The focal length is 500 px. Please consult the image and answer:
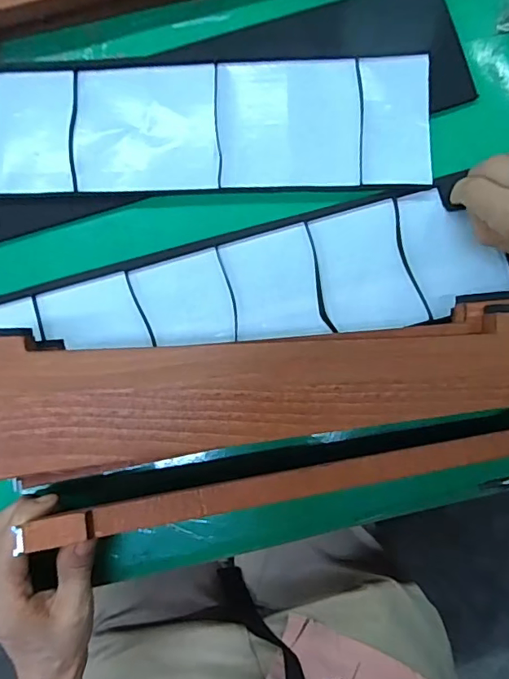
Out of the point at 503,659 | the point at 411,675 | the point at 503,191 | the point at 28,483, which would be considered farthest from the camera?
the point at 503,659

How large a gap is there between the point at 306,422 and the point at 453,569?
86.1 cm

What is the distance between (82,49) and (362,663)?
1.702 feet

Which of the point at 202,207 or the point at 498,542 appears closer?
the point at 202,207

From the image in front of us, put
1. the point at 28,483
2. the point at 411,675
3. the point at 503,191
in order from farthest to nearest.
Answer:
the point at 411,675, the point at 28,483, the point at 503,191

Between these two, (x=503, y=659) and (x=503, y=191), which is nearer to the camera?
(x=503, y=191)

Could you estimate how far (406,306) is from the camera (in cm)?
34.5

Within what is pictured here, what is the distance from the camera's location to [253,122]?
1.150ft

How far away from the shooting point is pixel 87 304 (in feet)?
1.136

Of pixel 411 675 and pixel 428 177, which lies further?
pixel 411 675

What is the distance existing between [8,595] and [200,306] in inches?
8.02

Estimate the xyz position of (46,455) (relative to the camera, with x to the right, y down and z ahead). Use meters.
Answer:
(-0.115, 0.064, 0.277)

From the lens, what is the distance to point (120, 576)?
336mm

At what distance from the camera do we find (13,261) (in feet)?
1.153

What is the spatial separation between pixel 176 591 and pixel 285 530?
19.2cm

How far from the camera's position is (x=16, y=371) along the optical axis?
277 mm

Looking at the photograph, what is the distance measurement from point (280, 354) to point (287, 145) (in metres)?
0.160

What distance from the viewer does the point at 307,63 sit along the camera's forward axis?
35.4 centimetres

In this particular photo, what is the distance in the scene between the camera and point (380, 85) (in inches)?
13.81

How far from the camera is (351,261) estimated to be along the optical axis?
1.144 ft

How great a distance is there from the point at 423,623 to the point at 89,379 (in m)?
0.358

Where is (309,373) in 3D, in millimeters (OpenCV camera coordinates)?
(31, 19, 279)

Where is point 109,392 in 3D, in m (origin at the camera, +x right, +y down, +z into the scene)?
(-0.080, 0.030, 0.278)
